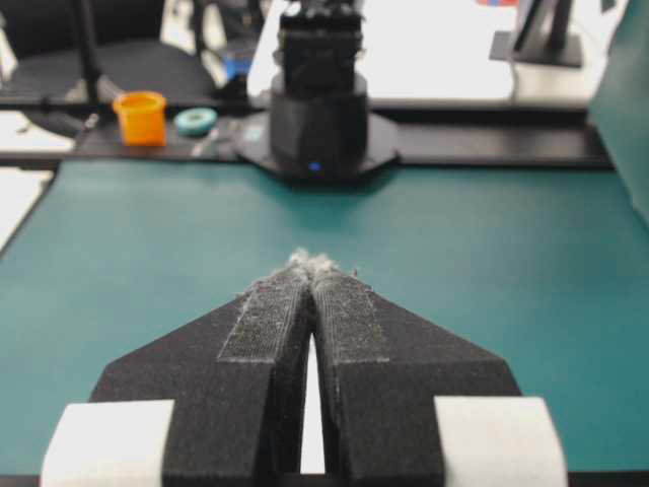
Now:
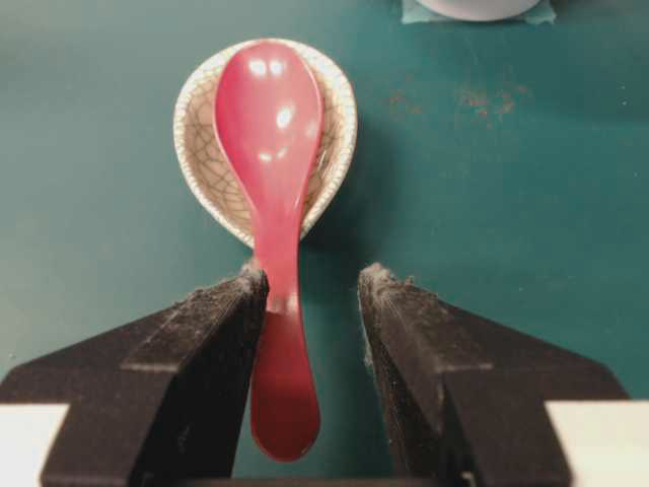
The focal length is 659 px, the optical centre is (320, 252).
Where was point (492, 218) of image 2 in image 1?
out of view
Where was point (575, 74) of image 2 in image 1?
out of view
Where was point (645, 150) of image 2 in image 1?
out of view
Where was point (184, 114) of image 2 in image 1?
out of view
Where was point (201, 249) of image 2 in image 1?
out of view
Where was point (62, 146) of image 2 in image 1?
out of view
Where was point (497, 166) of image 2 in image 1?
out of view
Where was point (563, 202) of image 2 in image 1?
out of view
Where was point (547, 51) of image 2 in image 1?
out of view
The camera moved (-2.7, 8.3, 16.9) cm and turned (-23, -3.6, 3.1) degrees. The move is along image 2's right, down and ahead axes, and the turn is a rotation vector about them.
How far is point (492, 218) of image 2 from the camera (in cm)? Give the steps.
Same point in image 1: out of view, so can't triangulate
Depth by eye ≈ 24.1 cm
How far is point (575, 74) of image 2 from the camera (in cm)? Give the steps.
Same point in image 1: out of view, so can't triangulate
Depth by eye ≈ 27.6 cm
